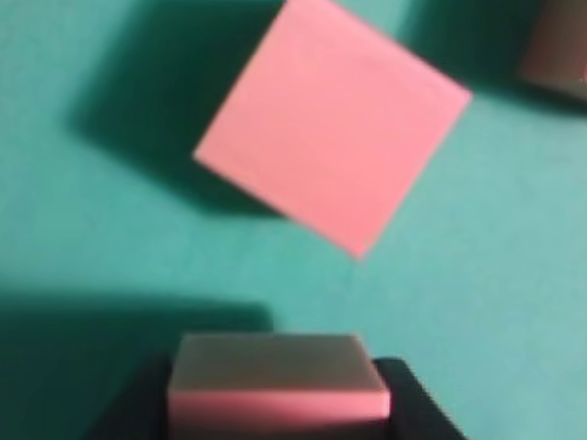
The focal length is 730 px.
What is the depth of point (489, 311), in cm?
14.6
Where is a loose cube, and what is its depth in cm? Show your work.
Pixel: (335, 116)
Opposite edges: (244, 67), (415, 181)
Size in the image = √((415 − 244)² + (181 − 67)²) = 206 px
Real size ≈ 3.1 cm
Depth = focal length × real size / size in the image = 730 × 3.1 / 206 = 11.0 cm
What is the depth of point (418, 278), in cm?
14.5
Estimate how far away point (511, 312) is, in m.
0.146
